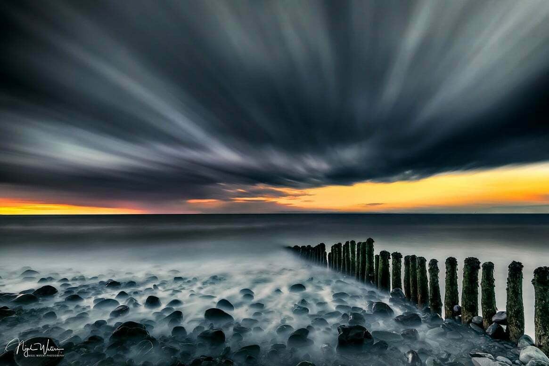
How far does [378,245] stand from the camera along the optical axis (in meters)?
22.8

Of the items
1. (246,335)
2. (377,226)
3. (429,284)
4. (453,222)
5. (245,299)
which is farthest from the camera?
(453,222)

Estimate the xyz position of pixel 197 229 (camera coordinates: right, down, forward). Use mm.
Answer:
(-13450, 8128, 43375)

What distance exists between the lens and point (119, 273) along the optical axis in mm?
11547

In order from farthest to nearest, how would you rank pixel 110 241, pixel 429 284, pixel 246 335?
1. pixel 110 241
2. pixel 429 284
3. pixel 246 335

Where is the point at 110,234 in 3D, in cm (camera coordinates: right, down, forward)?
(-2261, 712, 3416)

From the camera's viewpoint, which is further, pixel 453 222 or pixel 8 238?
pixel 453 222

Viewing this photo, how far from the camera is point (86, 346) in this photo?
429 cm

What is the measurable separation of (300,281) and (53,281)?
30.5ft

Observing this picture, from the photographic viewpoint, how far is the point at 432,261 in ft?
18.9

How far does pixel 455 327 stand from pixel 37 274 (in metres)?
14.9

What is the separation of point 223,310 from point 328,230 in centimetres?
3608

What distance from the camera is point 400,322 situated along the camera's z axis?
530 cm

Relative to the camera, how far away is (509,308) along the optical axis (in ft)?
14.3

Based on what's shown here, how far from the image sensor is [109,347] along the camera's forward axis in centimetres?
423

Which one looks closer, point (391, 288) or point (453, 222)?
point (391, 288)

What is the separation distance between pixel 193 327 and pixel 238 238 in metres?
24.1

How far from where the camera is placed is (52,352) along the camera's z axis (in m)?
3.96

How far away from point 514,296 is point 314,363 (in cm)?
369

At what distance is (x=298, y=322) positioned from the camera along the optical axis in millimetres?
5562

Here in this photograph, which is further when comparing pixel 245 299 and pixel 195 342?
pixel 245 299

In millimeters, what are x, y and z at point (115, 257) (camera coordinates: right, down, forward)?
(-11199, 5234, 17469)

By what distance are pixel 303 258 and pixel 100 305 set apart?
10055mm
